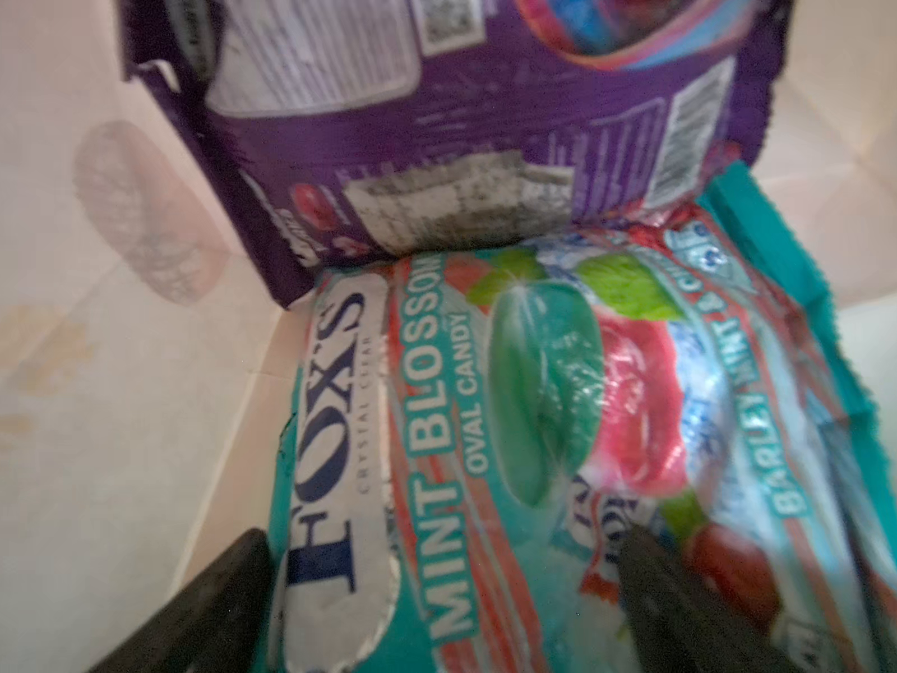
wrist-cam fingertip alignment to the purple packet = Left 0.011 meters, up 0.087 meters
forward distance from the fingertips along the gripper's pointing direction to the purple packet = 0.022 meters
